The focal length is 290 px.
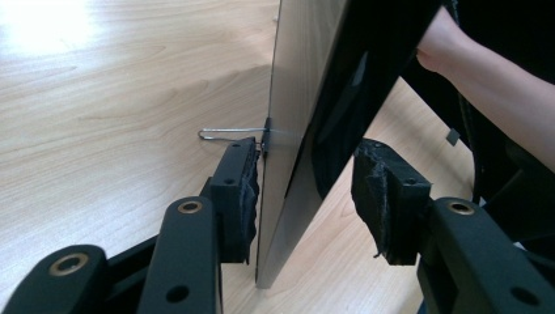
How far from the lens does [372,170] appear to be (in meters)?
0.089

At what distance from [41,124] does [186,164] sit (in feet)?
0.401

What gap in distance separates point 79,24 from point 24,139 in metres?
0.149

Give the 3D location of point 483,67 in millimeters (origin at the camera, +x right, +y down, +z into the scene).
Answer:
(254, -111, 348)

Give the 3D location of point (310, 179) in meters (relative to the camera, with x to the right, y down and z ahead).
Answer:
(0.008, 0.006, 0.072)

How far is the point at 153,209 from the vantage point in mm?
243

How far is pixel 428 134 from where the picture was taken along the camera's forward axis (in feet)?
1.613

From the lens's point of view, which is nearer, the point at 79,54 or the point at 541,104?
the point at 79,54

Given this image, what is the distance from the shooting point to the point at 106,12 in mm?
327

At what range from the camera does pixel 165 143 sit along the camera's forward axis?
0.277 m

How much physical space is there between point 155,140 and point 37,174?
0.093 m

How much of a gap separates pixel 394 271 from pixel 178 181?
25.4 cm

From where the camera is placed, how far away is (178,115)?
0.299 meters

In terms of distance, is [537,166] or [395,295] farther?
[537,166]

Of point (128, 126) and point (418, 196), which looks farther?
point (128, 126)

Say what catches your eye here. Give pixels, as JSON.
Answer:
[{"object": "thin wire stand", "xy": [228, 134]}]

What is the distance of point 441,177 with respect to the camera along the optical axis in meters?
0.444

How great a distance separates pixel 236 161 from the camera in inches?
3.57
